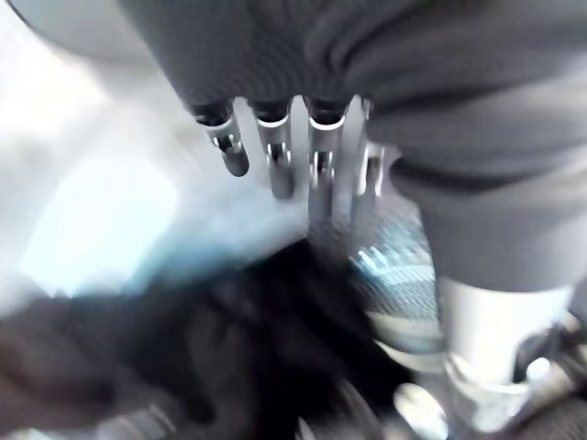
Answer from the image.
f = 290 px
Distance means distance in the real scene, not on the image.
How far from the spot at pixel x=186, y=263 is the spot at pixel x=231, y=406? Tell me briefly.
About 7.1cm.

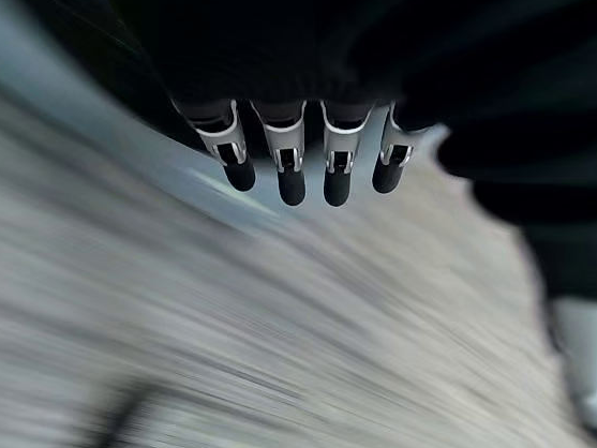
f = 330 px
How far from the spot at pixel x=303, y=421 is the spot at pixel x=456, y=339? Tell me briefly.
About 66.1cm.

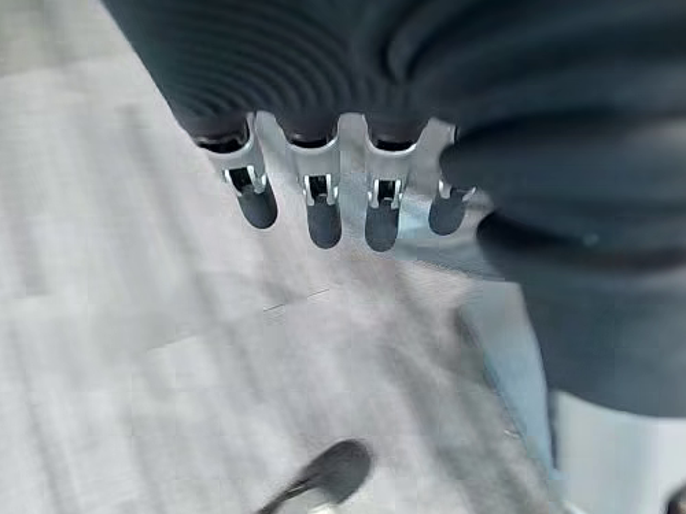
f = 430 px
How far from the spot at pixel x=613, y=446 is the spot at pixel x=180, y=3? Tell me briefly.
About 10.0cm.

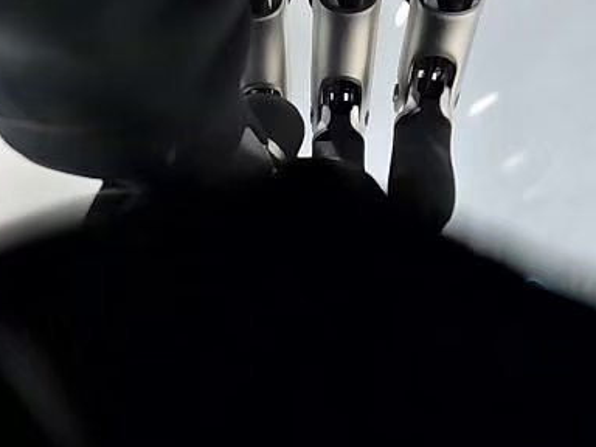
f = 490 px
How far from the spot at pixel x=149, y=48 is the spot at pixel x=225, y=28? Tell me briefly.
About 1.0cm.

